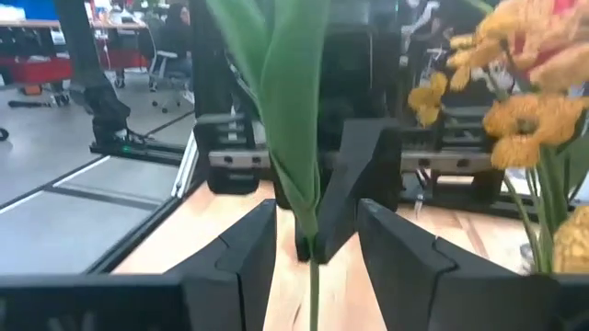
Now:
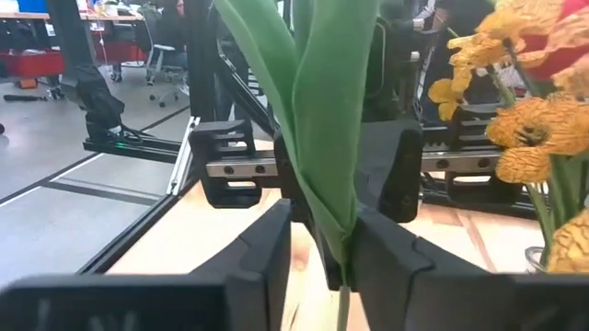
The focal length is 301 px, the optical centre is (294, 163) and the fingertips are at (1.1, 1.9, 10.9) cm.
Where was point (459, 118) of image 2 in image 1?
[442, 119]
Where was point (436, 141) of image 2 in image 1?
[419, 139]
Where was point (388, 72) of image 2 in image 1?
[378, 76]
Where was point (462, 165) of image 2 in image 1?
[442, 164]
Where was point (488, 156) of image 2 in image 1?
[467, 157]
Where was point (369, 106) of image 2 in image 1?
[358, 106]
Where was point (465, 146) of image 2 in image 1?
[445, 146]
